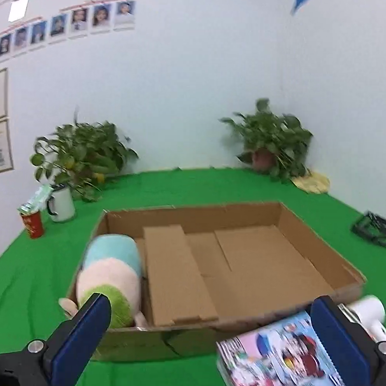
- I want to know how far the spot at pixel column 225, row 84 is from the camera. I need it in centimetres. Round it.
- It's 128 centimetres away.
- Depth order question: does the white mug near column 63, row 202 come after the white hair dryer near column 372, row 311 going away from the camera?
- yes
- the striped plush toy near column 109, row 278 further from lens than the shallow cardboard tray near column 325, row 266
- no
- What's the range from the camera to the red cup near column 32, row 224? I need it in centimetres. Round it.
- I'd estimate 60 centimetres.
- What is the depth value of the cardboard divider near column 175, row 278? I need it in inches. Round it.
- About 13 inches from the camera.
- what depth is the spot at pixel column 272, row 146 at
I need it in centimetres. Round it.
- 111 centimetres.
